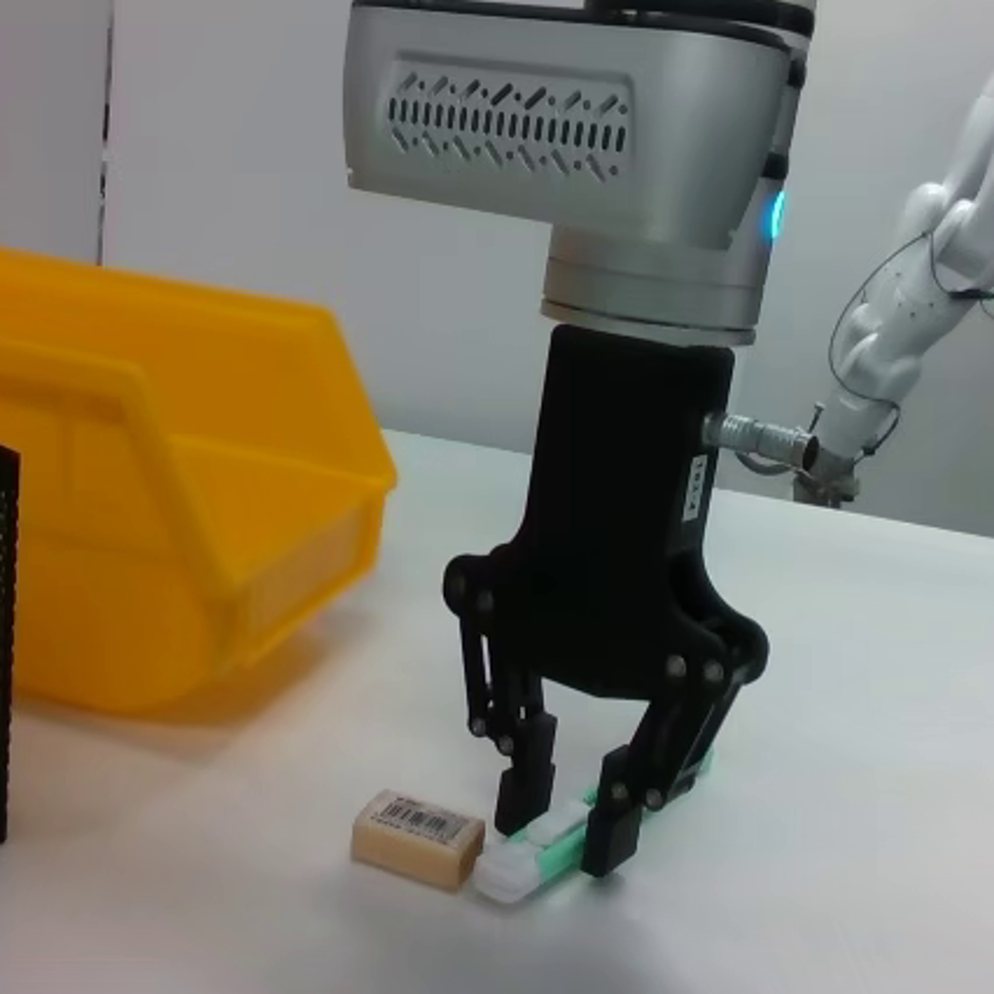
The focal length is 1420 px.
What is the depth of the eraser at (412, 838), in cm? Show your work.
Physical size ≈ 3.3 cm
Edges: (358, 821), (474, 858)
Size in the image = √((474 − 358)² + (858 − 821)²) = 122 px
Distance from the camera = focal length × physical size / size in the image = 1420 × 3.3 / 122 = 38.4 cm
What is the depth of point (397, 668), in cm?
51.9
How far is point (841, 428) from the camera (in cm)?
197.2
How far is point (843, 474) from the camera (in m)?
1.994
